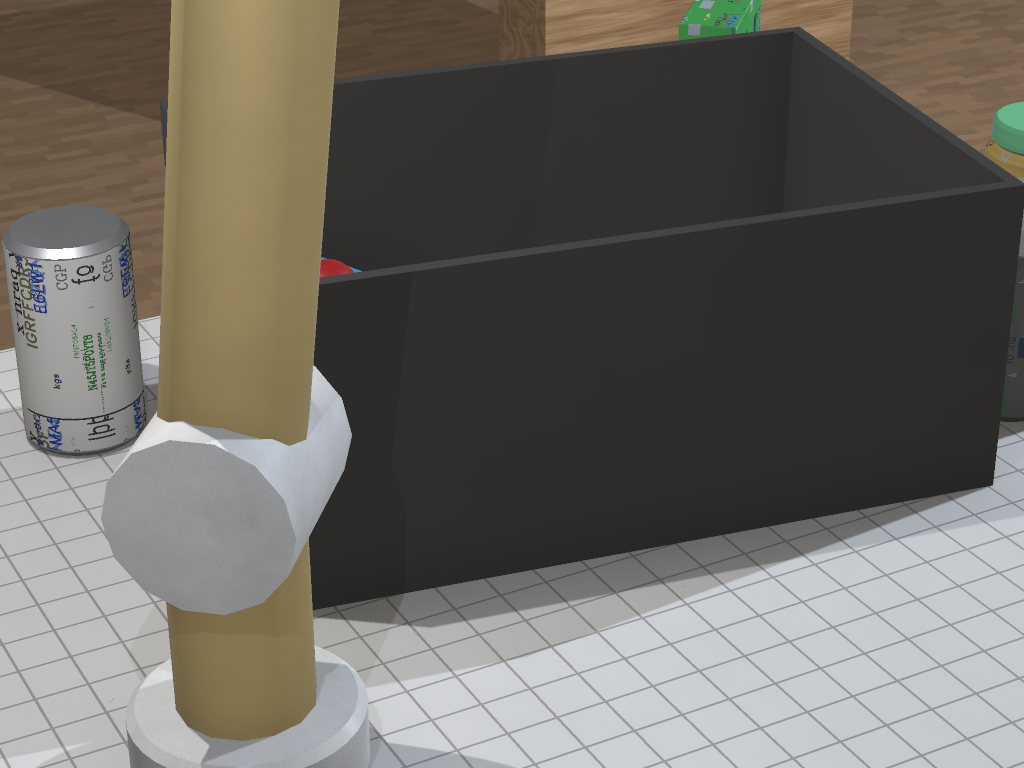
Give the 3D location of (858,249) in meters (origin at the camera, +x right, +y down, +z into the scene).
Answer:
(0.167, -0.065, 1.066)

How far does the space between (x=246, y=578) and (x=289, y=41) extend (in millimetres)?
213

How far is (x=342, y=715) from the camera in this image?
0.921m

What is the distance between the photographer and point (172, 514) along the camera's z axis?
2.773 ft

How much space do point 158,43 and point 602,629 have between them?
2812mm

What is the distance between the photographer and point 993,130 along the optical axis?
4.191 feet

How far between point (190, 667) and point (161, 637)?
0.142 metres

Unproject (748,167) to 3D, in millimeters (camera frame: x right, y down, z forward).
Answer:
(142, -130, 1322)

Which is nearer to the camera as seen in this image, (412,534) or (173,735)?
(173,735)

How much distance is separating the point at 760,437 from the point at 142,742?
35.5 centimetres

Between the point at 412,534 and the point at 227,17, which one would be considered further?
the point at 412,534

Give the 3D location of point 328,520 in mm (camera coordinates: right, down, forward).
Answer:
(-86, 64, 1036)

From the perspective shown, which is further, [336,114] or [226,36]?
[336,114]

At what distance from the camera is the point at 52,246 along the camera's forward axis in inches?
44.79

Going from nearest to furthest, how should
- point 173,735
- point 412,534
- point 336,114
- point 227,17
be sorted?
1. point 227,17
2. point 173,735
3. point 412,534
4. point 336,114

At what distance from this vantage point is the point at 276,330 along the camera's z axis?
0.824 metres

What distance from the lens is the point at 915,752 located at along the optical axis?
0.955 meters

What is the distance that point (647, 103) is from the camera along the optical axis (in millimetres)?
1281

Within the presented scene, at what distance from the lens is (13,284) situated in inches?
45.40

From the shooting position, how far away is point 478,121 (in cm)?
125.2

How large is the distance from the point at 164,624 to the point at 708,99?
468 mm

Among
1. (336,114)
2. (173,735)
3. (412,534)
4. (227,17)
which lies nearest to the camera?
(227,17)

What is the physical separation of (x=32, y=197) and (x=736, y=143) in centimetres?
196.4
